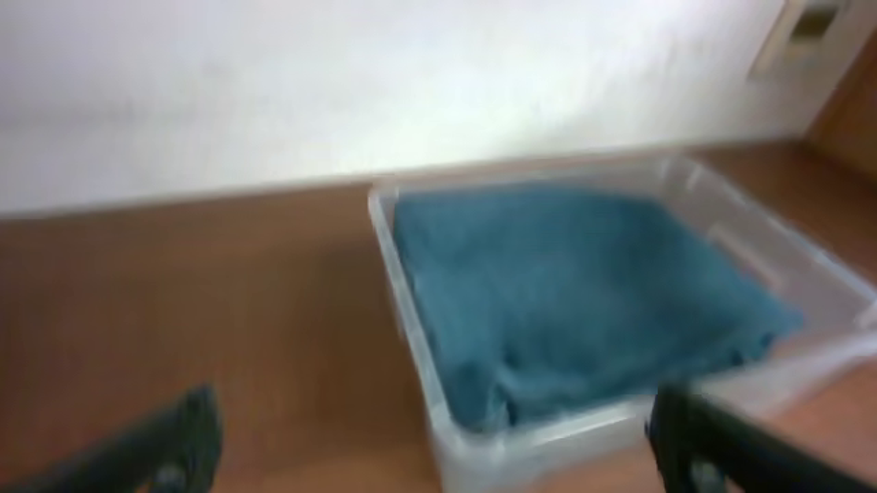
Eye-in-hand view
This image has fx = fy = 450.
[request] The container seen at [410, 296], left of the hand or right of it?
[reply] left
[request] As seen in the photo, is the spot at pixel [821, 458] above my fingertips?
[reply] no
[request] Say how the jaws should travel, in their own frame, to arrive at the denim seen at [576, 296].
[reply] right 11.0 cm / down 12.2 cm / forward 23.6 cm
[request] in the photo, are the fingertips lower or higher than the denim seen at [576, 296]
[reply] lower
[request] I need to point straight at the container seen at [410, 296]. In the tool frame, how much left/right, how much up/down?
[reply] left 2.2 cm / down 10.6 cm
